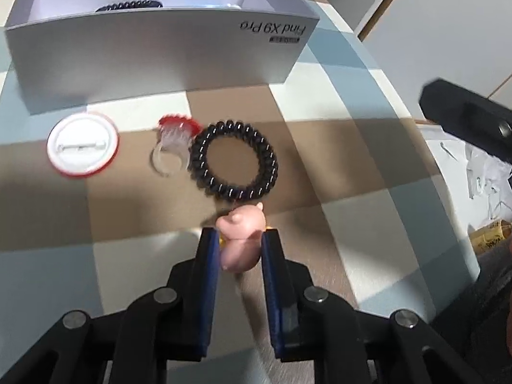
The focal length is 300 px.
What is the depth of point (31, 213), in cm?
12.0
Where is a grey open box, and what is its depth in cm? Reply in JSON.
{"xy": [162, 65], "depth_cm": 16.1}
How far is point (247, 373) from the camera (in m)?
0.113
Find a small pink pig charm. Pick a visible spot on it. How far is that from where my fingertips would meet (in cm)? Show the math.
Where the fingertips would meet: at (237, 243), depth ≈ 13.1 cm
Small pink pig charm: at (241, 231), depth ≈ 12.2 cm
Forward = object depth − fingertip depth = 12.2 − 13.1 = -0.9 cm
Right of the fingertips ≈ 0.2 cm
Down from the fingertips ≈ -0.8 cm
Straight-line distance = √(forward² + right² + down²) = √((-0.9)² + 0.2² + (-0.8)²) = 1.2 cm
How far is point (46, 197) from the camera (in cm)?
12.7
